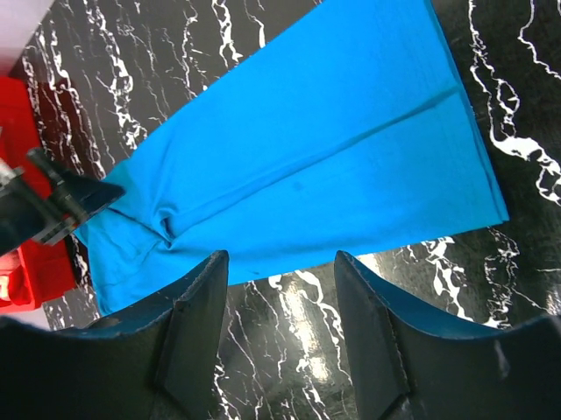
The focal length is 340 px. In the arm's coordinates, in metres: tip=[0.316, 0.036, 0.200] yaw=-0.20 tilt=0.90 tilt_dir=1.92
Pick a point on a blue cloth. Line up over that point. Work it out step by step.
Blue cloth: pixel (337, 142)
Spot straight below the gripper: (398, 210)
Gap right in the picture ≈ -0.057 m
Gap up in the picture ≈ 0.062 m
Picture right, in the arm's axes = (cos(yaw), sin(yaw)) = (cos(-0.20), sin(-0.20)) = (0.980, -0.199)
Picture up, in the arm's axes = (-sin(yaw), cos(yaw)) = (0.199, 0.980)
Move = gap right · picture right + gap up · picture up = -0.057 · (0.980, -0.199) + 0.062 · (0.199, 0.980) = (-0.044, 0.072) m
New position = tip + move = (0.316, 0.036) + (-0.044, 0.072) = (0.272, 0.108) m
Length of the move = √((-0.044)² + 0.072²) = 0.084 m
Lined up before moving (within 0.02 m)? 0.084 ≥ 0.02, so no
